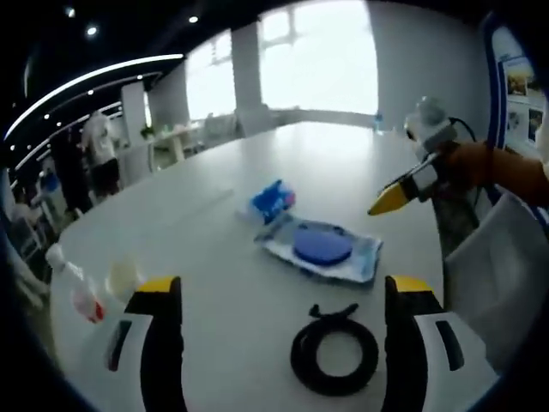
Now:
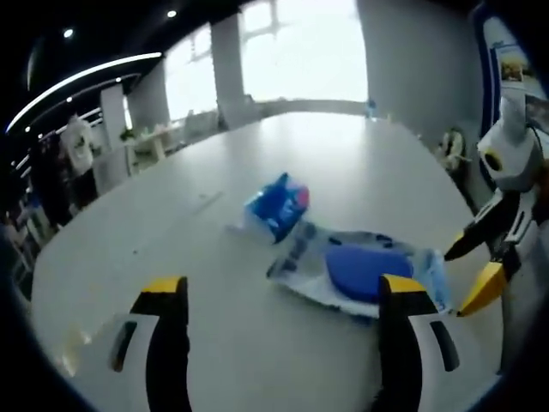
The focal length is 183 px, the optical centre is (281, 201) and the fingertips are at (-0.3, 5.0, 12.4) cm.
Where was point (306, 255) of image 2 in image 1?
[280, 231]
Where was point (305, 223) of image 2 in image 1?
[285, 213]
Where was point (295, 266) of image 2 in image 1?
[273, 237]
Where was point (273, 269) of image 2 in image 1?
[258, 238]
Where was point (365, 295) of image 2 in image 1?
[313, 259]
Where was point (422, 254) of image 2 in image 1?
[363, 241]
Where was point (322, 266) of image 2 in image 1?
[290, 239]
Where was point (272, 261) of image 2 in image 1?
[257, 233]
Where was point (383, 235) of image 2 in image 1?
[340, 227]
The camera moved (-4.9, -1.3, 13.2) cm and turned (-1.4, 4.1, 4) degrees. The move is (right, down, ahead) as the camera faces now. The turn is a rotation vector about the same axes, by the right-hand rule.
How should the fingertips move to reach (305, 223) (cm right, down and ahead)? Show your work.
Same point in image 1: (285, 213)
Lens distortion: small
Without the rotation = (285, 213) rotated by (1.4, -4.1, -4) degrees = (273, 209)
Disparity in x = 273 − 305 = -32 px
Pixels from centre = 273 − 281 = -8 px
Depth = (focal length × move right − pixels from centre × move ahead) / disparity = (183 × (-4.9) − (-8) × 13.2) / (-32) = (-896.7 − (-105.6)) / (-32) = -791.1 / (-32) = 24.7 cm
Right of the camera = (x − centre x) × depth / focal length = (305 − 281) × 24.7 / 183 = 3.2 cm
Down from the camera = (y − centre y) × depth / focal length = (223 − 201) × 24.7 / 183 = 3.0 cm
Offset = (right, down, depth) − fingertips = (3.2, 3.0, 24.7) − (-0.3, 5.0, 12.4) = (3.5, -2.0, 12.3) cm
Would closing now pinch that exact spot? no
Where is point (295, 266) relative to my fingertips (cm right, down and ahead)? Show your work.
Same point in image 1: (273, 237)
Lens distortion: small
Without the rotation = (273, 237) rotated by (1.4, -4.1, -4) degrees = (262, 233)
Disparity in x = 262 − 295 = -33 px
Pixels from centre = 262 − 281 = -19 px
Depth = (focal length × move right − pixels from centre × move ahead) / disparity = (183 × (-4.9) − (-19) × 13.2) / (-33) = (-896.7 − (-250.8)) / (-33) = -645.9 / (-33) = 19.6 cm
Right of the camera ≈ 1.6 cm
Down from the camera ≈ 7.3 cm
Offset = (right, down, depth) − fingertips = (1.6, 7.3, 19.6) − (-0.3, 5.0, 12.4) = (1.9, 2.3, 7.2) cm
Would closing now pinch that exact spot? no
